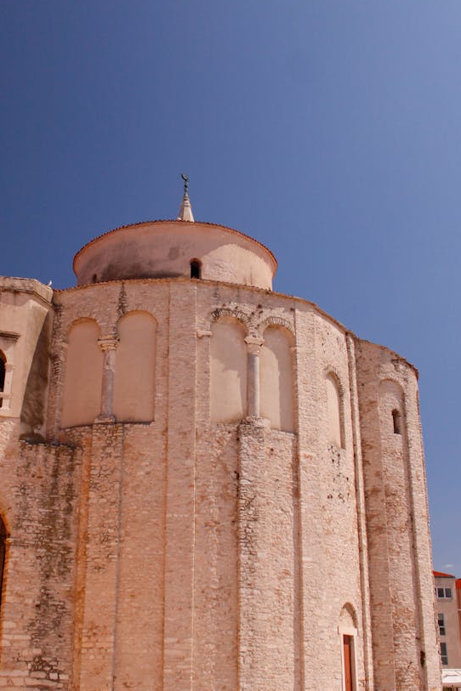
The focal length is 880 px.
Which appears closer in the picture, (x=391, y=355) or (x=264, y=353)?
(x=264, y=353)

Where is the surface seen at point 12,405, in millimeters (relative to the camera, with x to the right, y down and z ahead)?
(-4964, 1376, 19821)

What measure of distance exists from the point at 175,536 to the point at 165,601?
4.49ft

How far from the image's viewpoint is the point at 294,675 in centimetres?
1948

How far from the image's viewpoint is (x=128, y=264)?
2318cm

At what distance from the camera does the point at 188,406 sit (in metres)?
20.3

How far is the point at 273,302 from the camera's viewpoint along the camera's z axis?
22131 millimetres

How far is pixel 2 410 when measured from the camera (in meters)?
19.6

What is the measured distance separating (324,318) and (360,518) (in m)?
5.44

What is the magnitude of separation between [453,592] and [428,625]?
3669 centimetres

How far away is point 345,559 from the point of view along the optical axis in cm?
2234

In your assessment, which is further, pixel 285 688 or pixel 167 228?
pixel 167 228

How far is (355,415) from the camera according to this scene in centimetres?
2482

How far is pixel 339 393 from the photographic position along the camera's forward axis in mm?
23827

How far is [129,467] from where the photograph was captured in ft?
65.4

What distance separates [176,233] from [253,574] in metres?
9.02

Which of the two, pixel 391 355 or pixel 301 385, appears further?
pixel 391 355

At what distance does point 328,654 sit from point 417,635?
444 centimetres

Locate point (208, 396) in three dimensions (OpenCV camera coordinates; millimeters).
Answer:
(-512, 1198, 20635)

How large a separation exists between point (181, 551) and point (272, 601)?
7.71ft

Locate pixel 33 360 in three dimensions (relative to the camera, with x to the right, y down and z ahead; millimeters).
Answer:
(-4684, 366, 20710)
